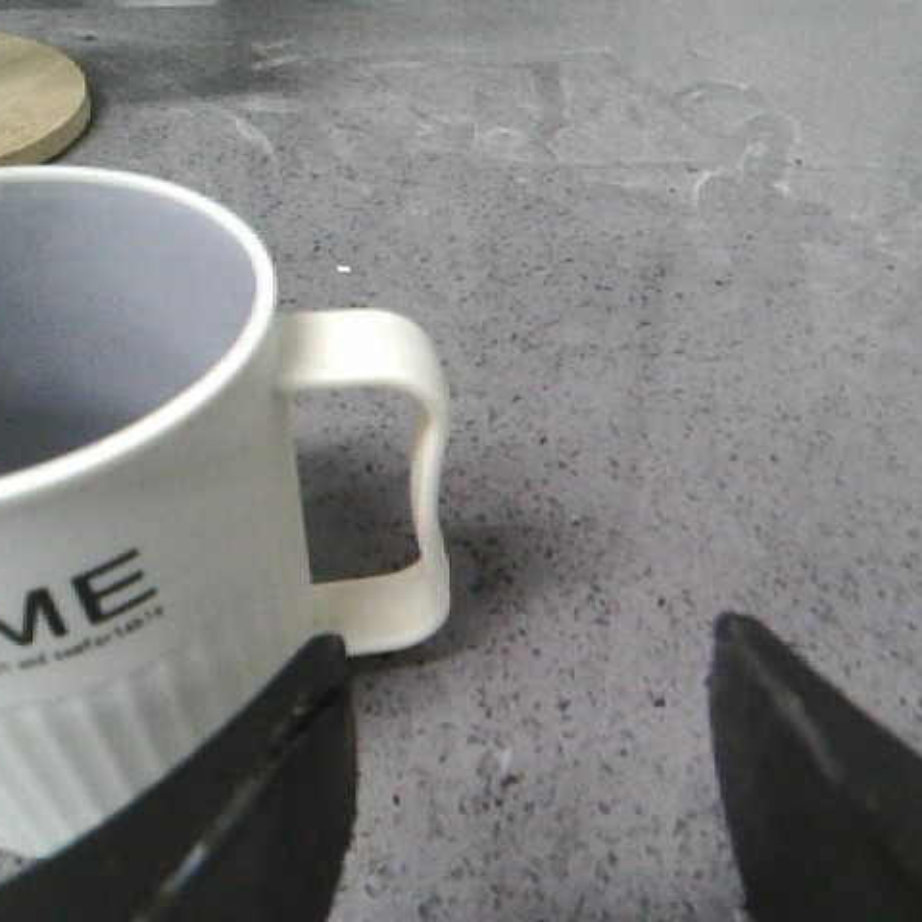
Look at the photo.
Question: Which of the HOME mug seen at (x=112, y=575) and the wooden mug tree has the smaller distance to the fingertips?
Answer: HOME mug

